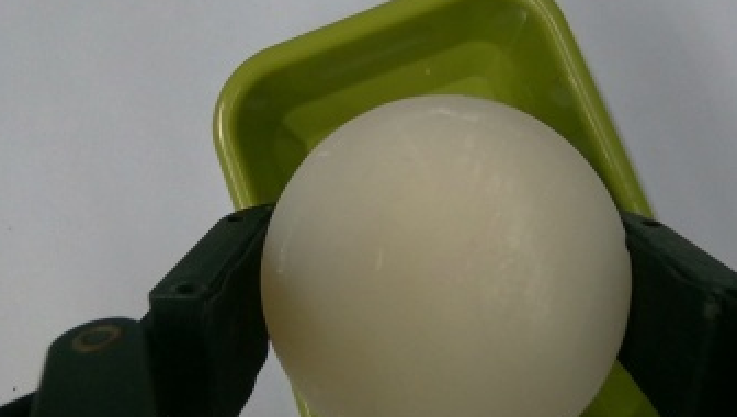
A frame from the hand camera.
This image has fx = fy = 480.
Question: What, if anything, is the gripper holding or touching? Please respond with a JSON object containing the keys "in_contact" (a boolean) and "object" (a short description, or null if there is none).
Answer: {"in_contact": true, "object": "smooth, round, cream-coloured object"}

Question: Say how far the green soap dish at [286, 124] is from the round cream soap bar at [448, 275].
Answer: 8.3 centimeters

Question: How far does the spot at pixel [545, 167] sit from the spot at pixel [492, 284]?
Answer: 2.0 centimeters

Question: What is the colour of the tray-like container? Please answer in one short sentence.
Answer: The container is green.

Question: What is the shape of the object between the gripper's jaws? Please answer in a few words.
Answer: Round, with a smooth outline.

